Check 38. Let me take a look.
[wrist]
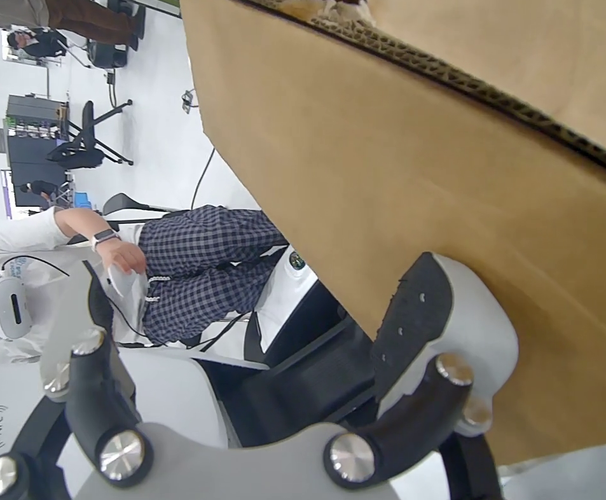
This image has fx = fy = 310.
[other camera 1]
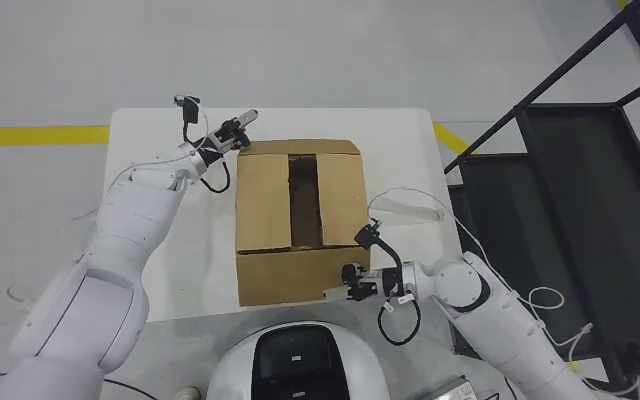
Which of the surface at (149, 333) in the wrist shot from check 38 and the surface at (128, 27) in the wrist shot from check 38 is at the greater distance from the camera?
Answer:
the surface at (128, 27) in the wrist shot from check 38
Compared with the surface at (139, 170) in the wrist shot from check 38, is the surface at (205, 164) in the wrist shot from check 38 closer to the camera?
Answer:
yes
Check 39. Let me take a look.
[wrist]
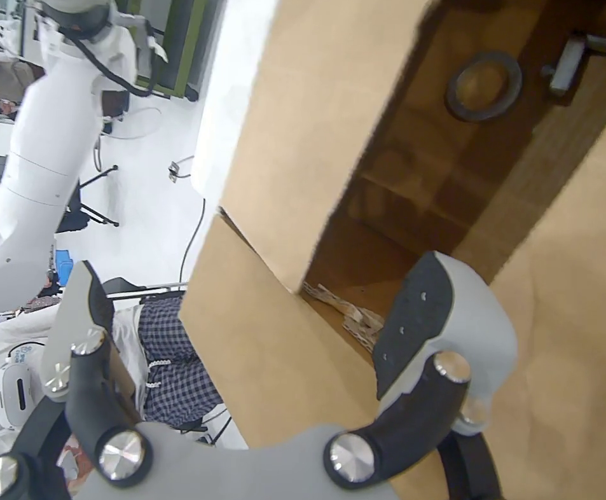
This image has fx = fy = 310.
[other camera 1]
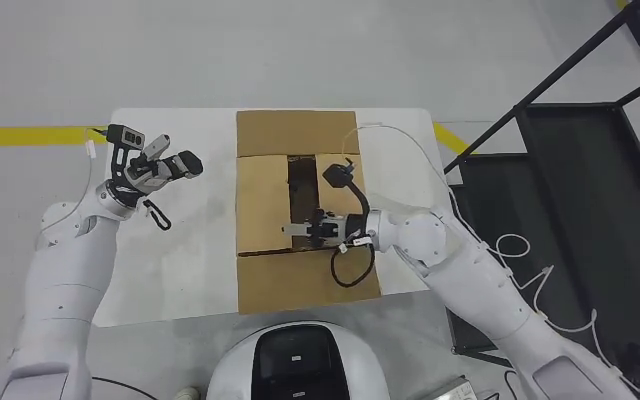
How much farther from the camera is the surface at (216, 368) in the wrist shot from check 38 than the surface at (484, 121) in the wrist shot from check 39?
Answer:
0.31 m
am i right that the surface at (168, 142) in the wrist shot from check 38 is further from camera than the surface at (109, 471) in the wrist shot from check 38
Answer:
yes
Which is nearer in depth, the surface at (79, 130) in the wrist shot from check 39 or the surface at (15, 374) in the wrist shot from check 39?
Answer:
the surface at (79, 130) in the wrist shot from check 39
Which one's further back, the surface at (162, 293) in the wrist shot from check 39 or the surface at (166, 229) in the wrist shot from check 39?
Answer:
the surface at (166, 229) in the wrist shot from check 39
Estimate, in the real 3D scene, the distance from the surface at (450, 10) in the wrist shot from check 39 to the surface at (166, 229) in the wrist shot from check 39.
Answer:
2.10 m
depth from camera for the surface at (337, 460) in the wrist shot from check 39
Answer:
0.06 m
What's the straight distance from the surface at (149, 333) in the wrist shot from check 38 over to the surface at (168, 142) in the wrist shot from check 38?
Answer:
1.69 m
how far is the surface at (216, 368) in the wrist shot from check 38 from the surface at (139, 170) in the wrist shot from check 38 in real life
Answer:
2.49 m
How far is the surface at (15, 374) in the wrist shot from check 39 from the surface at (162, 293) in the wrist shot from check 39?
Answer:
0.45 m
